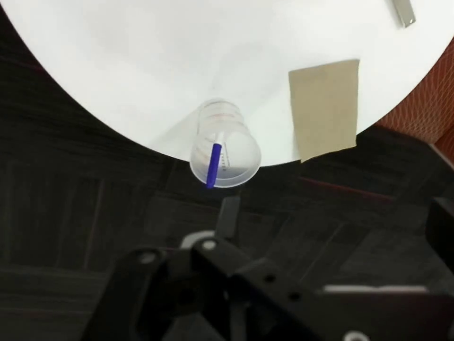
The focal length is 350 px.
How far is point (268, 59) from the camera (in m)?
0.492
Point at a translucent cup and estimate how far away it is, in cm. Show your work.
Position in the image: (221, 127)
Edge pixels: (195, 138), (260, 151)
Span in pixels = sqrt((260 - 195)**2 + (151 - 138)**2) = 66 px
Real span ~ 8.3 cm
Depth = focal length * real span / span in pixels = 350 * 8.3 / 66 = 44.0 cm
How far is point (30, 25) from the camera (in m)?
0.402
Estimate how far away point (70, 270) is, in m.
1.752
